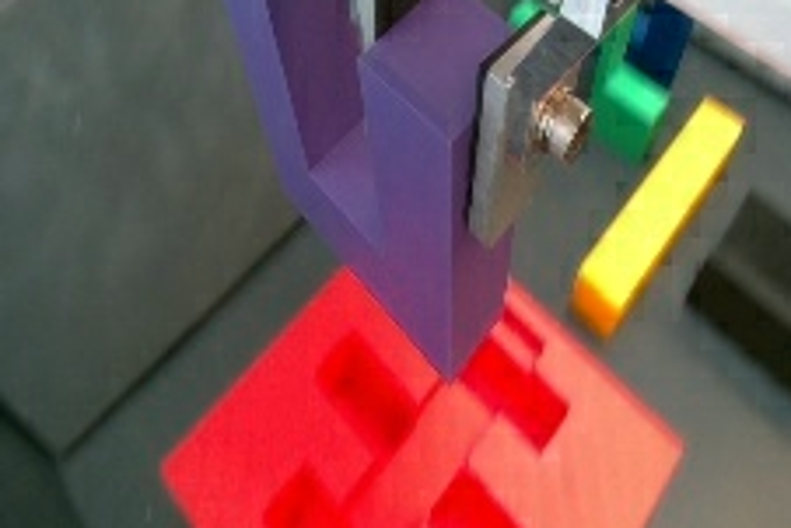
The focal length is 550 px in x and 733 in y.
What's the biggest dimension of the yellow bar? 208 millimetres.
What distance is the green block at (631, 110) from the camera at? 481 millimetres.
